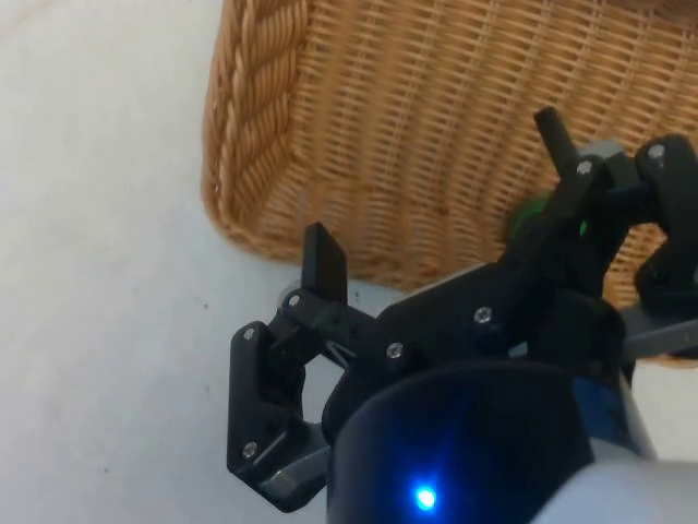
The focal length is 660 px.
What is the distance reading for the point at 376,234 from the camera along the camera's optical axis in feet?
1.169

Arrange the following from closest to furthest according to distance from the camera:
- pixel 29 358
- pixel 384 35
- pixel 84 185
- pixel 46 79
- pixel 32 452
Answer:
pixel 384 35, pixel 46 79, pixel 84 185, pixel 29 358, pixel 32 452

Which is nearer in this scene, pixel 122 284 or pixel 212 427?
pixel 122 284

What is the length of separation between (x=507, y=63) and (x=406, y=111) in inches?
2.19

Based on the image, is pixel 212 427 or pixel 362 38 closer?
pixel 362 38

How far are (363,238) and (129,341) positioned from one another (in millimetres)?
187

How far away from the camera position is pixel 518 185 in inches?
14.47

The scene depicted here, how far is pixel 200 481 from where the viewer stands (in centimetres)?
50.0

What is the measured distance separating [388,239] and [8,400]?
0.302 meters

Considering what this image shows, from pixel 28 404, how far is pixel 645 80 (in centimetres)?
43.9

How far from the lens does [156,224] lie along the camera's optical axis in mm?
398

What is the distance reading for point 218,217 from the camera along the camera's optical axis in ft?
1.089

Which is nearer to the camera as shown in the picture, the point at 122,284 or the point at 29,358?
the point at 122,284

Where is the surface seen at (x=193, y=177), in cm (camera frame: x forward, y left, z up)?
(38.3, 9.1, 5.6)

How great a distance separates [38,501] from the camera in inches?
20.29

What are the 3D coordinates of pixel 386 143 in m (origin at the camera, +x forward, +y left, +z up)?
(0.359, -0.019, 0.070)

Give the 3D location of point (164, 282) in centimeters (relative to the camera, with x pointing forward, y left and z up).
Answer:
(41.7, 11.7, -0.5)

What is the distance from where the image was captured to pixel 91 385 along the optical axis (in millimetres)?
459

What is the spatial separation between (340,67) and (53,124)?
0.164 metres

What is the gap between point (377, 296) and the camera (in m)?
0.419

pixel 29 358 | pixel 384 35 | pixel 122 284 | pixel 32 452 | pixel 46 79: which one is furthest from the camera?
pixel 32 452

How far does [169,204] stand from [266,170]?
0.075 m

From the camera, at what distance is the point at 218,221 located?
33.3cm
